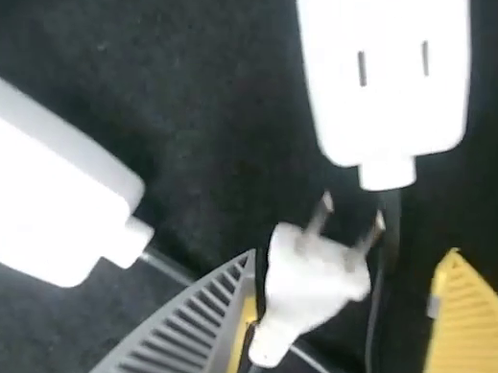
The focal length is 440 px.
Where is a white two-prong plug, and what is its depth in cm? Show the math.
Pixel: (316, 273)
Edges: (267, 273), (365, 296)
Size in the image = √((365 - 267)² + (296 - 273)²) = 101 px
Real size ≈ 2.3 cm
Depth = focal length × real size / size in the image = 440 × 2.3 / 101 = 10.0 cm
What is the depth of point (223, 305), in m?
0.10
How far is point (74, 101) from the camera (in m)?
0.10
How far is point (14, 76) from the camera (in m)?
0.10
